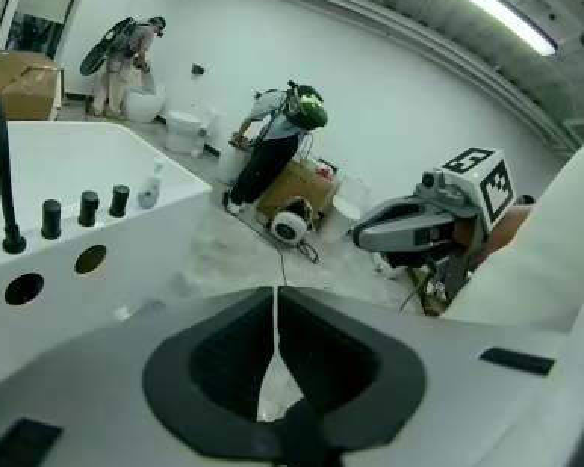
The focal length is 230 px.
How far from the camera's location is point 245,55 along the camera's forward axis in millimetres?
2387

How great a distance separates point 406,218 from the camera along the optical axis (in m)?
0.25

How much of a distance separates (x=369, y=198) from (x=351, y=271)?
105.4 centimetres

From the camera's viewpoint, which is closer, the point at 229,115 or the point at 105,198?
the point at 105,198

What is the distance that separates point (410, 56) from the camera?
2.08m

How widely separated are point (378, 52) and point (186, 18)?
9.467 ft

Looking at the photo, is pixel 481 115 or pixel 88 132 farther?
pixel 481 115

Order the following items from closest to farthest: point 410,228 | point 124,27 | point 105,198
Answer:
point 410,228
point 105,198
point 124,27

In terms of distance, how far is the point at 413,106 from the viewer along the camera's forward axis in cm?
232.2

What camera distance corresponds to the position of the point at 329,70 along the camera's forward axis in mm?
2320

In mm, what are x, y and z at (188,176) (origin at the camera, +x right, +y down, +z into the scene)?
(-469, -247, 947)

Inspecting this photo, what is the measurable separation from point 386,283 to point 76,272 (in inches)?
100.77

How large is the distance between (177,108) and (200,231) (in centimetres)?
245.1

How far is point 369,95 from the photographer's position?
7.771ft

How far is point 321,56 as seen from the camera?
226.4 centimetres

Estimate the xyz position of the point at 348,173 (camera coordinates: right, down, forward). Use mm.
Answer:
(726, -745, 2784)

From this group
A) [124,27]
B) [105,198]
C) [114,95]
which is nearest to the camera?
[105,198]

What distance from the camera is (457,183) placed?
0.24 metres

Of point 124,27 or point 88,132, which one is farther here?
point 124,27

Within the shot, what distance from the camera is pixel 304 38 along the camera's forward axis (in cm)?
219.5

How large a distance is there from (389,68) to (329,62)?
2.482ft

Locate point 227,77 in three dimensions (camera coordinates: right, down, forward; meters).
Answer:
(-0.872, -2.091, 2.550)

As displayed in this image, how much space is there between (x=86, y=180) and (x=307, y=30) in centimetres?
290.8
